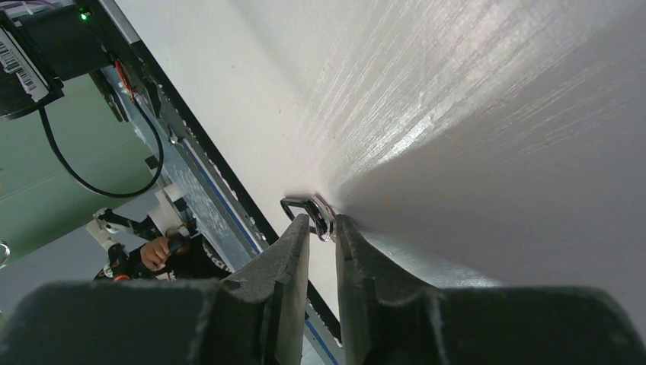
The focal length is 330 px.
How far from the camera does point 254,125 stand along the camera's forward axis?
0.17m

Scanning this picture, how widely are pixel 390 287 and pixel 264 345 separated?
3.0cm

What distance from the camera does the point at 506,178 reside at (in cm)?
7.3

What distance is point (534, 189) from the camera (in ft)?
0.23

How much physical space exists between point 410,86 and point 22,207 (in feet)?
5.68

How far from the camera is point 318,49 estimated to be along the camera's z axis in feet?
0.33

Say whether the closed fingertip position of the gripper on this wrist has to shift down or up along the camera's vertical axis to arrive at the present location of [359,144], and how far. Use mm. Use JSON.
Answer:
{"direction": "up", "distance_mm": 30}

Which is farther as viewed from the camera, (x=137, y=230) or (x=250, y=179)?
(x=137, y=230)

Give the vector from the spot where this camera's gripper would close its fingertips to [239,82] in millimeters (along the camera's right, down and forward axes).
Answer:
(-40, -66, 10)

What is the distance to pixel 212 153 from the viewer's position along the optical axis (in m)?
0.30

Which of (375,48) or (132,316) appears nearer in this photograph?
(132,316)

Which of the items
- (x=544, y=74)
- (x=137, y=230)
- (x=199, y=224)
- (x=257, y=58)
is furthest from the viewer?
(x=137, y=230)

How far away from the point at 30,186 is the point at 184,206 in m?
0.97

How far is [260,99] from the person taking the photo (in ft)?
0.49

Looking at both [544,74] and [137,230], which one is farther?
[137,230]

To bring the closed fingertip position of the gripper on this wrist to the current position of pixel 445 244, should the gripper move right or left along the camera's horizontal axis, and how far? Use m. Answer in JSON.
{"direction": "right", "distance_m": 0.040}

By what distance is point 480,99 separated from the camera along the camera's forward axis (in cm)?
6.8

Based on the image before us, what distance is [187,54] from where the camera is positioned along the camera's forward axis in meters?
0.20

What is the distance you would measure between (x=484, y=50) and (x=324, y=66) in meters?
0.05

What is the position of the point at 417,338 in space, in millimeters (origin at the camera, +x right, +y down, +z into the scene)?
(10, 16, 34)

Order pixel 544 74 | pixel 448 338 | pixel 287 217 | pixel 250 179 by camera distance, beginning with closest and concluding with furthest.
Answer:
pixel 448 338 < pixel 544 74 < pixel 287 217 < pixel 250 179

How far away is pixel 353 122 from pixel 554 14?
0.204ft

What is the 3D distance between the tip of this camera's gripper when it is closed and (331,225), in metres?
0.01

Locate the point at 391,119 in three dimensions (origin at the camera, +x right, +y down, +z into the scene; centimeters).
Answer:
(1.8, -1.8, 9.1)

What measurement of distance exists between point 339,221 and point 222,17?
0.10m

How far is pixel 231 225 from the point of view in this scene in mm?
384

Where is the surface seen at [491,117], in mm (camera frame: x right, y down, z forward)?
(35, -14, 68)
